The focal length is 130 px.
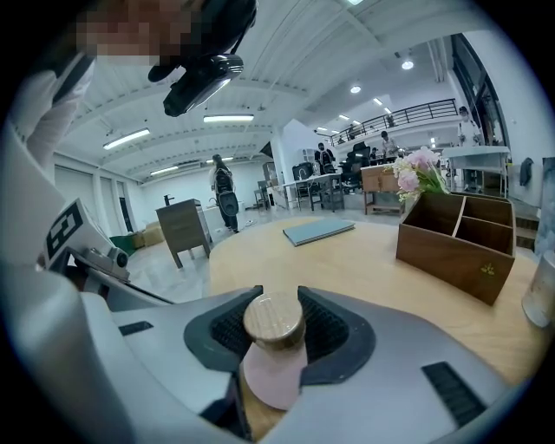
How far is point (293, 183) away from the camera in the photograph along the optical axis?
134.16 inches

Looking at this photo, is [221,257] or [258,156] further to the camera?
[258,156]

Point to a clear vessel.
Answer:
[543, 290]

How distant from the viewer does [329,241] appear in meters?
0.337

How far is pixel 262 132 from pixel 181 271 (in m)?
4.364

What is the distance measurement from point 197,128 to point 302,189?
11.392ft

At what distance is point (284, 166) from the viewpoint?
399.8 cm

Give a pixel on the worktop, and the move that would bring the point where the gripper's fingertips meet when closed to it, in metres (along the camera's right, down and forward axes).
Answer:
[373, 260], offset (0.186, 0.021, 0.109)

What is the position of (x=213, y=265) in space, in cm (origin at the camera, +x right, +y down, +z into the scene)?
(-19.1, 12.4, 33.8)

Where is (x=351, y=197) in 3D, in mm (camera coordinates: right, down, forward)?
(1443, -512, 2424)

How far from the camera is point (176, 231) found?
1.257m

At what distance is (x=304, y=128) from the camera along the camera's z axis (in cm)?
468.3

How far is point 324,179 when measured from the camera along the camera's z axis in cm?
253.4

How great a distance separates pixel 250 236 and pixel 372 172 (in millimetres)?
1981

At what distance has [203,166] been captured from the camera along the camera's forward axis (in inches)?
188.09

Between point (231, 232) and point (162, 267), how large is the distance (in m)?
1.445

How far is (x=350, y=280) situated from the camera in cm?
18.7

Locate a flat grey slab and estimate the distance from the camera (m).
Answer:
(319, 230), 0.396 m

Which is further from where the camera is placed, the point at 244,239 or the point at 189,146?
the point at 189,146

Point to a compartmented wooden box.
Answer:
(460,243)

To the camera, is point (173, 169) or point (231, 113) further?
point (173, 169)
